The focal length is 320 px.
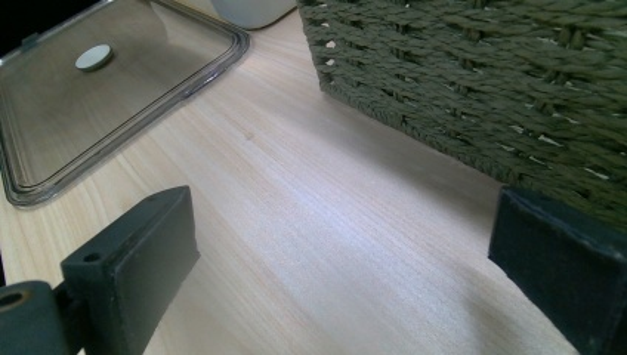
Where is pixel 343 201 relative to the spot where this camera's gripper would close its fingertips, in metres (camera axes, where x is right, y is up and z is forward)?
(0.006, -0.003, 0.038)

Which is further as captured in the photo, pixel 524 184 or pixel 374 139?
pixel 374 139

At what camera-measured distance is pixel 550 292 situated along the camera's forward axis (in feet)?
0.243

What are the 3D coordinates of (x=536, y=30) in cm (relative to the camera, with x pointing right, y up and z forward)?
(6.2, 4.1, 8.8)

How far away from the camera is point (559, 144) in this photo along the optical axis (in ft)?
0.342

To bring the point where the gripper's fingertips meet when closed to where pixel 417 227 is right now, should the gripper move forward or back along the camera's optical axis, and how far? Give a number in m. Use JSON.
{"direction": "forward", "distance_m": 0.021}

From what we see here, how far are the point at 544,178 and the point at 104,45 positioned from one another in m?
0.393

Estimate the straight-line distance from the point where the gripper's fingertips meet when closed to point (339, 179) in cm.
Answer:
4.6

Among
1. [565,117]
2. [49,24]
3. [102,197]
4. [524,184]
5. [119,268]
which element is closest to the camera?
[119,268]

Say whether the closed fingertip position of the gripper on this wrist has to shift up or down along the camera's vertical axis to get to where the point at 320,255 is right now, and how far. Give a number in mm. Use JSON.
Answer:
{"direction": "down", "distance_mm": 25}

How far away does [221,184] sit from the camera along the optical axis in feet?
0.580

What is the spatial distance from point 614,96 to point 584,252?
0.048 meters

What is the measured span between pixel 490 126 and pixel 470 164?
2.5 centimetres

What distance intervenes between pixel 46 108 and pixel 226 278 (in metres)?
0.261

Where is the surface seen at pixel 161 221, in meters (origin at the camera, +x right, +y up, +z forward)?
(-0.031, -0.009, 0.067)

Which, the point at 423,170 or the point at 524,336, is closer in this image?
the point at 524,336

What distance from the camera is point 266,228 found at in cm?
15.3

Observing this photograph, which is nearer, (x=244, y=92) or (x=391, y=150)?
(x=391, y=150)

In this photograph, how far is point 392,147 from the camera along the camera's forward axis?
0.527 feet

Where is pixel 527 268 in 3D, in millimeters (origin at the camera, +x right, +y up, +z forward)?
(54, -23, 80)

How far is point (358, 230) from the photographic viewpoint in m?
0.140

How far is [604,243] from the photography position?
0.208ft

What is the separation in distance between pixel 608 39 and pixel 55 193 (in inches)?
10.88

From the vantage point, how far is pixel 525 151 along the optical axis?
4.55 inches

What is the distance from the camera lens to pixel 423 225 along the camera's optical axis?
13.3 centimetres

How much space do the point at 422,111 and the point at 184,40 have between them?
0.239 metres

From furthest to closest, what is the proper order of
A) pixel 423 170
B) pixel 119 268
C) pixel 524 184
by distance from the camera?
pixel 423 170
pixel 524 184
pixel 119 268
